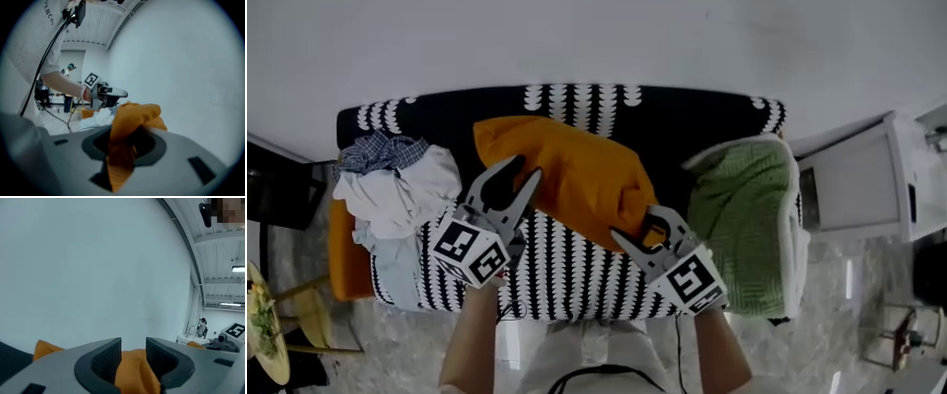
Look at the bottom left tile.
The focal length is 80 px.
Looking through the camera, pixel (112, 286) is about 416 mm away.
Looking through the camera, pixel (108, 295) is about 404 mm away.
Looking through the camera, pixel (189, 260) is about 1405 mm away.
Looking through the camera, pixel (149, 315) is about 566 mm away.
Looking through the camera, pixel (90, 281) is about 359 mm away.
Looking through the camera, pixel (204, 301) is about 3044 mm away.
